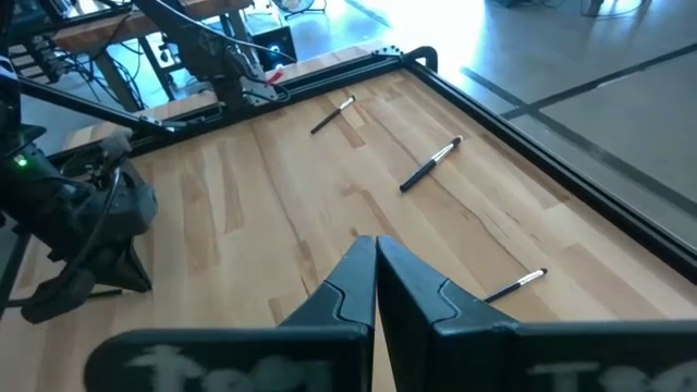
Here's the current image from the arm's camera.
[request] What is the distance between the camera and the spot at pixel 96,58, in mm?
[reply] 1418 mm.
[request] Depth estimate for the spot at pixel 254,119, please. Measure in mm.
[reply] 704 mm.
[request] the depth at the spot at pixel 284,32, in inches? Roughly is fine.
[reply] 85 in.
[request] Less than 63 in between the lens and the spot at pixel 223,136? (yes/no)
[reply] Yes.
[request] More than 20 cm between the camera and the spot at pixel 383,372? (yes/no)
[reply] Yes.
